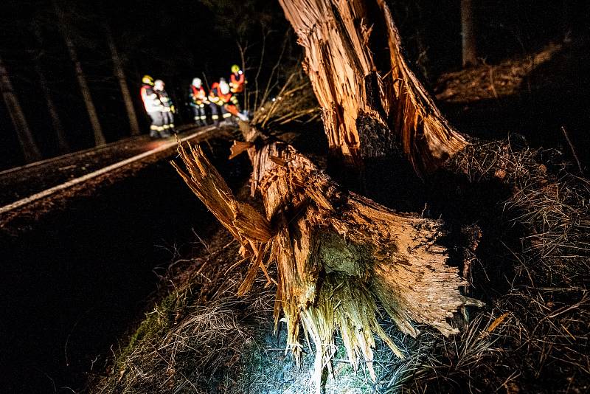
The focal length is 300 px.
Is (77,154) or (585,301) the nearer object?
(585,301)

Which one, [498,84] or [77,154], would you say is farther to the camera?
[77,154]

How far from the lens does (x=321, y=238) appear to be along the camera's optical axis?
200 cm

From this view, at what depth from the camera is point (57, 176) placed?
548 centimetres

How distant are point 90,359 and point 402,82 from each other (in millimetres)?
4266

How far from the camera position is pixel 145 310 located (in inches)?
138

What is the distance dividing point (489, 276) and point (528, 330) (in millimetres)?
364

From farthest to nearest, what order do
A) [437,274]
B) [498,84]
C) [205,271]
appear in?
[498,84], [205,271], [437,274]

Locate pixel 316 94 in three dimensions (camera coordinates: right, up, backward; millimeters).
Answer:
(223, 1047, -3027)

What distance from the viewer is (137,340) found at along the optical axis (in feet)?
9.84

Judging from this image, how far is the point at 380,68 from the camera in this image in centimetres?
274

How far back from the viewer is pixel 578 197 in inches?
82.3

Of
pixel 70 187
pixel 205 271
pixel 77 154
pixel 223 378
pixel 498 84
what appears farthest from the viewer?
pixel 77 154

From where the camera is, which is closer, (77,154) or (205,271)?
(205,271)

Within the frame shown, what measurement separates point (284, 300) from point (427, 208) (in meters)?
1.14

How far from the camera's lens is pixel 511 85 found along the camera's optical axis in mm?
5543

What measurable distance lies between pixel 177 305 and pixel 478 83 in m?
7.07

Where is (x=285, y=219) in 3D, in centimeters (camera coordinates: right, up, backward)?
(-7, -17, -220)

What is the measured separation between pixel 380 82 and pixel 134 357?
318 centimetres

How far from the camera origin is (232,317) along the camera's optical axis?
2277mm

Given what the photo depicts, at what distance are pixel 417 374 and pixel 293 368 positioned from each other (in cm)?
74

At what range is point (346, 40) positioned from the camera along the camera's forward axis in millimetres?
2619

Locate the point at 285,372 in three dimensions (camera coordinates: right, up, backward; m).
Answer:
(-0.06, -1.13, -1.90)
